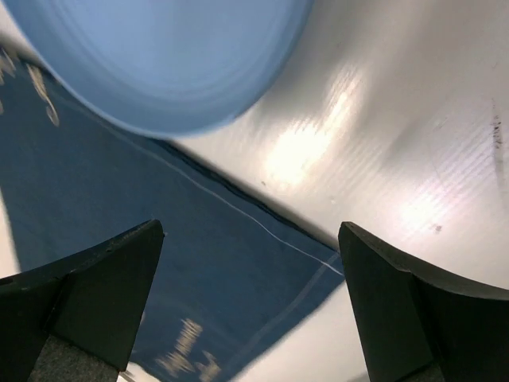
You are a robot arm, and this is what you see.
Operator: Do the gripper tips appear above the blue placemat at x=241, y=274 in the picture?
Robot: yes
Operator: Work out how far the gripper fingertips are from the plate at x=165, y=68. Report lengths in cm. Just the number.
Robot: 11.9
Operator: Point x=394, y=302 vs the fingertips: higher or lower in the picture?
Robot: lower
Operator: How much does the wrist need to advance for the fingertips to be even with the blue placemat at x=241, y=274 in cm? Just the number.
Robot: 3.7
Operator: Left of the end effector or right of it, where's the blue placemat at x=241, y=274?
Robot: left
